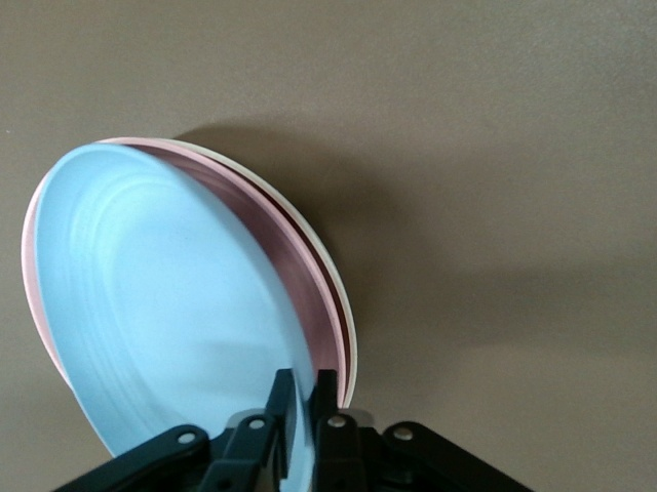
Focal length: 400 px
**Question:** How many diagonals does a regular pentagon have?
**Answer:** A regular pentagon has five diagonals.

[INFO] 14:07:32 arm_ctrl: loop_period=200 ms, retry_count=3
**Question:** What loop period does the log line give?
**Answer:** The loop period is 200 ms.

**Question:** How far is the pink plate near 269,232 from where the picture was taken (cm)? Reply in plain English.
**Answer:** The camera is 16.8 cm from the pink plate near 269,232.

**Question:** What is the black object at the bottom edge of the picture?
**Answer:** A robot gripper

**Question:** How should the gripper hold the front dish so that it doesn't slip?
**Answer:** Pinch its rim firmly but gently

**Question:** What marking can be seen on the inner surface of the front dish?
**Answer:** It has faint curved rings that follow the shape of its rim.

